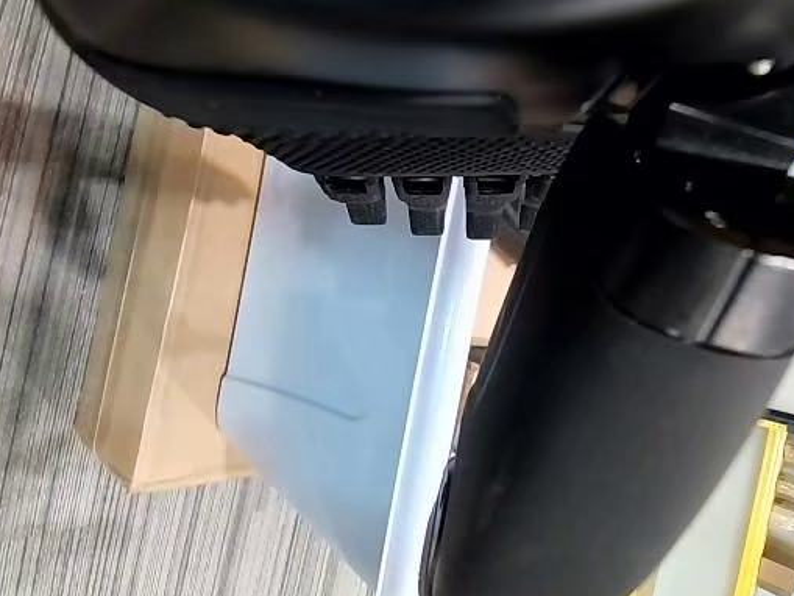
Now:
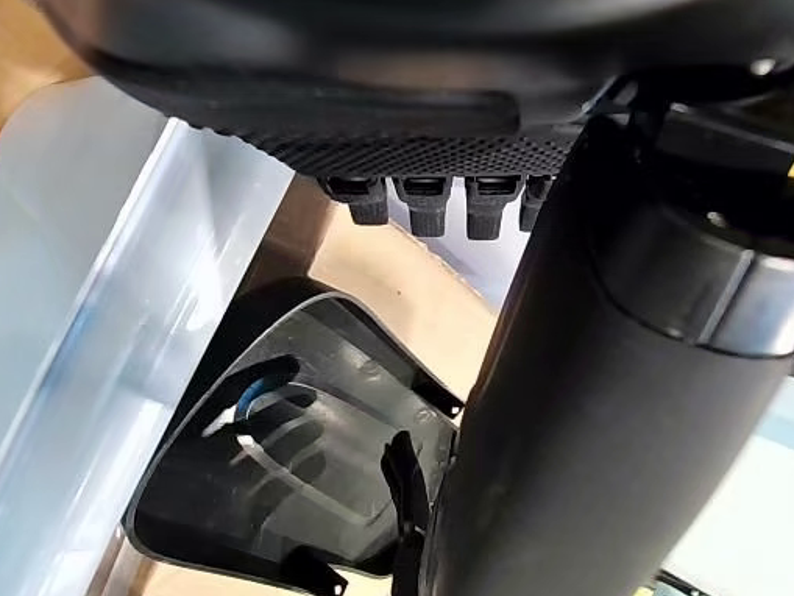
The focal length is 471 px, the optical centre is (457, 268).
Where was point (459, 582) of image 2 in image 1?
on the gripper
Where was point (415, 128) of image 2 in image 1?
on the gripper
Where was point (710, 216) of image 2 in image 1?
on the gripper
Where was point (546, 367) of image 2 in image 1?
on the gripper
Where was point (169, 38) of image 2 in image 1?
on the gripper
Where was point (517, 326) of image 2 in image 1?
on the gripper
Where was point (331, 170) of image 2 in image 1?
on the gripper
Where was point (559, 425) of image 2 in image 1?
on the gripper
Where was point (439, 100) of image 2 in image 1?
on the gripper
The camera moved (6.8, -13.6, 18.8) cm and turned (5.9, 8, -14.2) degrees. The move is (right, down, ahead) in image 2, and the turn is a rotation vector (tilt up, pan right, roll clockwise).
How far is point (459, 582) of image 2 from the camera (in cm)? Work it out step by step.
Match in image 1: it moves with the camera, so can't triangulate
Depth ≈ 8.7 cm
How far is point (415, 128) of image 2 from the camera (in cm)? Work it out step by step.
Match in image 1: it moves with the camera, so can't triangulate
Depth ≈ 6.2 cm
